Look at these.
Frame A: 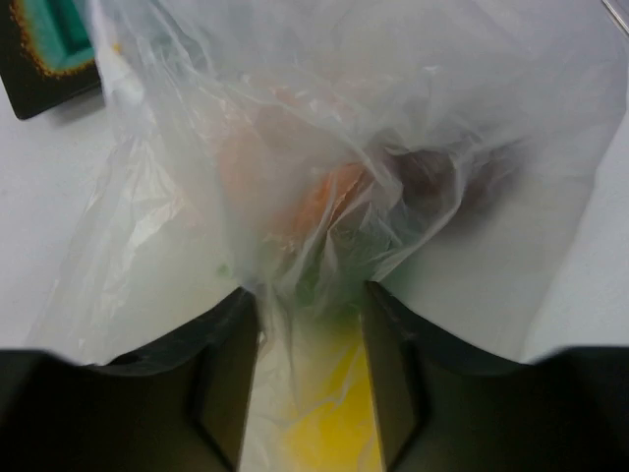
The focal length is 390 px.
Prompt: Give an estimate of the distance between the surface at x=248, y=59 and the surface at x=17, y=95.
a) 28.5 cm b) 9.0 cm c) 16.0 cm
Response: c

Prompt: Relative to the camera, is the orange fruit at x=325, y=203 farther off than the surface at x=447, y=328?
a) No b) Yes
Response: a

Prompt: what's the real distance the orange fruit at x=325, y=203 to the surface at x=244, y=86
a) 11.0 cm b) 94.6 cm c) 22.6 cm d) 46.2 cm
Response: a

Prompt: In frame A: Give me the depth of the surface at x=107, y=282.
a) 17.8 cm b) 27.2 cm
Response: b

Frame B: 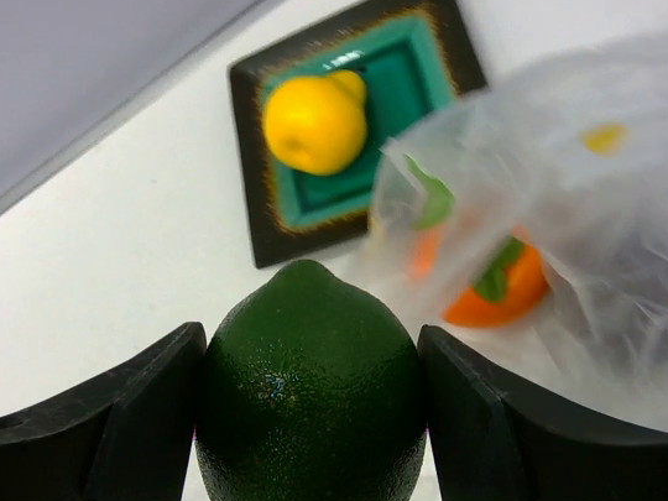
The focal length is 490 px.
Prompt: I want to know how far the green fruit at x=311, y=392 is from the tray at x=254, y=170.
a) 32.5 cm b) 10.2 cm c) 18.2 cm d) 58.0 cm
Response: a

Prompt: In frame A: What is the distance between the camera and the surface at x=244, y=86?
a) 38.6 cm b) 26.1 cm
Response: b

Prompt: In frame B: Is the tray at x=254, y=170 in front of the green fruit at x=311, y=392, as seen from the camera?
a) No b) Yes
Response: a

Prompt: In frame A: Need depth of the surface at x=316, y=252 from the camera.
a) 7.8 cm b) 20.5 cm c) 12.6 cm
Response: b

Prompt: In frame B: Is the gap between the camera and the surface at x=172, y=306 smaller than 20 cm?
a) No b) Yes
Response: a

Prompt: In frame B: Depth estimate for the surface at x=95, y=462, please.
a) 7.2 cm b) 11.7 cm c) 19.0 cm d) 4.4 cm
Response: a

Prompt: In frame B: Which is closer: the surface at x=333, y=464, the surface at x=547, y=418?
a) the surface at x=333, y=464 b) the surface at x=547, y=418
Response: b

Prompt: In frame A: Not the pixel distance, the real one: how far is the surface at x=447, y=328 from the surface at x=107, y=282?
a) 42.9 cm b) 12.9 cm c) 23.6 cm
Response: c

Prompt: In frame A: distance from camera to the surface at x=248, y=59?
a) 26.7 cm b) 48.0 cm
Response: a

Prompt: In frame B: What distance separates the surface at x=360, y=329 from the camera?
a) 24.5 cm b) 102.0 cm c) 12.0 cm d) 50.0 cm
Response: c

